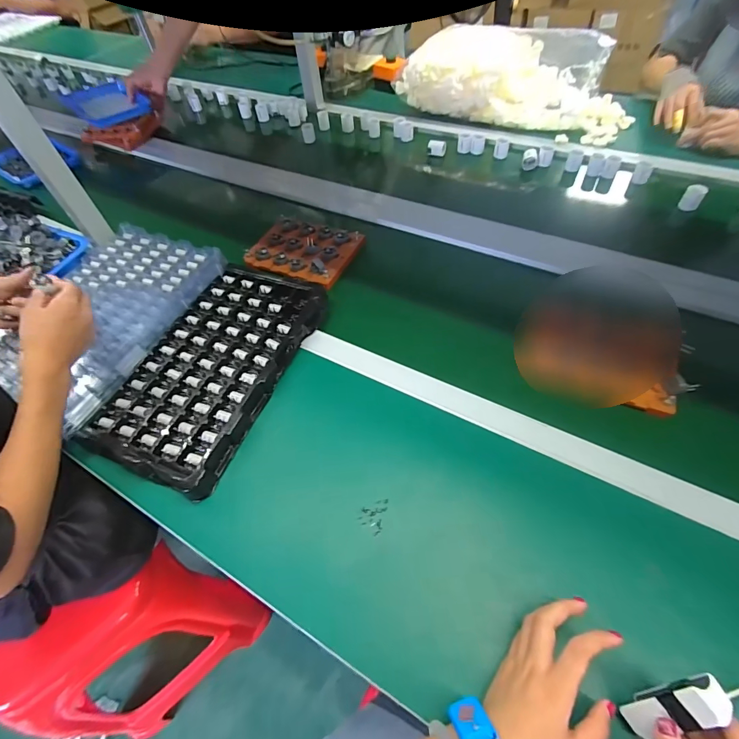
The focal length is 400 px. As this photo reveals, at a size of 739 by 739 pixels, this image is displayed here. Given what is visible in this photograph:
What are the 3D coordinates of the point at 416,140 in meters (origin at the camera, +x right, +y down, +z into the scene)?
(0.130, -0.632, 1.090)

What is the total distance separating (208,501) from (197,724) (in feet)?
2.52

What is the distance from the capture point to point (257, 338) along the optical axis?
595 millimetres

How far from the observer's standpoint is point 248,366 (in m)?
0.56

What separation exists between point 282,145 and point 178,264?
3.962 feet

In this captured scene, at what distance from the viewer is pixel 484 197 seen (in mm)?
1690

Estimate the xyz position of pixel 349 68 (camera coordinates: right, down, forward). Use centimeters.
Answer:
(-5.4, -80.7, 105.8)

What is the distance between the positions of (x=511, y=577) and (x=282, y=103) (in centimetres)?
119.7

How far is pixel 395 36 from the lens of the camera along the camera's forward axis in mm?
1330

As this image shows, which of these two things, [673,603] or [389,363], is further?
[389,363]

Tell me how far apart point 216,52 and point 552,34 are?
3.592ft

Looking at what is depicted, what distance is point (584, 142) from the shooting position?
0.88 metres

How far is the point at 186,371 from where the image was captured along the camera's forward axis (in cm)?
57.0

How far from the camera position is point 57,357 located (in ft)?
1.56

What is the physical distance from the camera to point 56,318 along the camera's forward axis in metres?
0.49

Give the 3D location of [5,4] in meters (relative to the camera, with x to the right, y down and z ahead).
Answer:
(-1.568, -1.575, 1.704)

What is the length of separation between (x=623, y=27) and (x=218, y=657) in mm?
2998

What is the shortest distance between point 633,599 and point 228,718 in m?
0.96

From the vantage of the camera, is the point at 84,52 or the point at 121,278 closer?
the point at 121,278

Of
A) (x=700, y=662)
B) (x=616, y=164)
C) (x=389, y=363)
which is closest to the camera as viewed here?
(x=700, y=662)

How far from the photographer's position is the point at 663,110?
0.82m

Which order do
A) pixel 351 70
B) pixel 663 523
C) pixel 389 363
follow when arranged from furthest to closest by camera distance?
pixel 351 70
pixel 389 363
pixel 663 523
